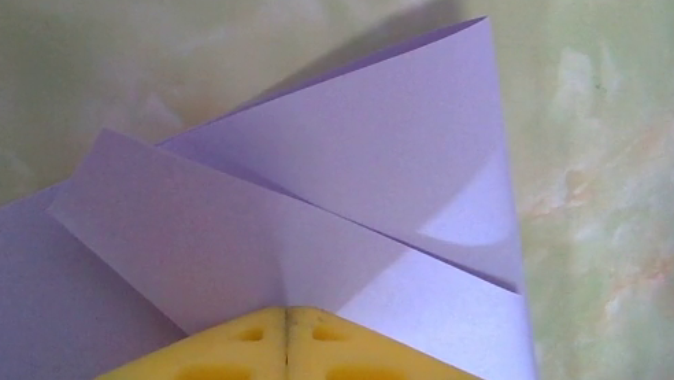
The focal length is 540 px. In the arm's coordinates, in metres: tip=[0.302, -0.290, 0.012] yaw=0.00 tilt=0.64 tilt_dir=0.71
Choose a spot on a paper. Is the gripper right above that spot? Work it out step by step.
Paper: pixel (215, 248)
Going straight down, the gripper lands at: (287, 301)
Offset right in the image ≈ -0.014 m
Offset up in the image ≈ 0.012 m
Image right, in the arm's axes = (cos(yaw), sin(yaw)) = (cos(0.00), sin(0.00)) = (1.000, 0.000)
Image up, in the arm's axes = (-sin(yaw), cos(yaw)) = (0.000, 1.000)
Move = offset right · image right + offset up · image up = -0.014 · (1.000, 0.000) + 0.012 · (0.000, 1.000) = (-0.014, 0.012) m
New position = tip + move = (0.302, -0.290) + (-0.014, 0.012) = (0.288, -0.278) m
Distance to move = √((-0.014)² + 0.012²) = 0.018 m
Lined up (within 0.02 m)? 0.018 < 0.02, so yes
